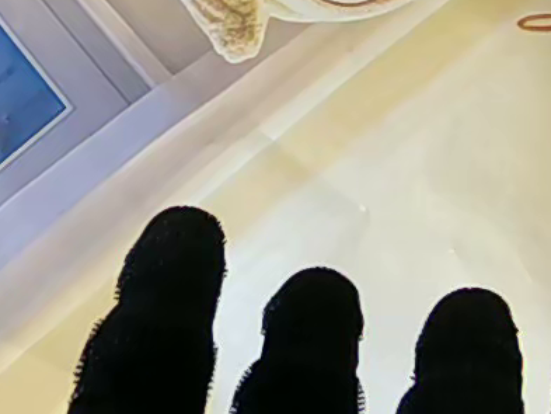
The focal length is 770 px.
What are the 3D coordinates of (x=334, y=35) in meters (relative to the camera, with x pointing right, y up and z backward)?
(0.040, 0.121, -0.541)

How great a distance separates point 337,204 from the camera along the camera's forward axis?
0.513 metres

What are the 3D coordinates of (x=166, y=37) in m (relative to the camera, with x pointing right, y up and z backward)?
(-0.083, 0.128, -0.566)

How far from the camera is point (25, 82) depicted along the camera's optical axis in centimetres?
57.2

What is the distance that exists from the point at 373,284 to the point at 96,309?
7.34 inches

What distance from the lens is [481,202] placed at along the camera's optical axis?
1.649ft

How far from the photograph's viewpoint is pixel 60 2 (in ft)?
1.914

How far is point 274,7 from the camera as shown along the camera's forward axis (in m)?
0.552

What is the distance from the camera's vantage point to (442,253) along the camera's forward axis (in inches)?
19.62

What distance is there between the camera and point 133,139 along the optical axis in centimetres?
54.1

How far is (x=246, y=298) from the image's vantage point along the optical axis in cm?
50.8

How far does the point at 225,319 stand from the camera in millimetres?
507

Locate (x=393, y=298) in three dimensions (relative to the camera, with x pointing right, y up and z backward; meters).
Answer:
(0.073, -0.057, -0.497)

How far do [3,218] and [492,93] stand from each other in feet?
1.149

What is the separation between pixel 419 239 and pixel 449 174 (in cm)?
4.7
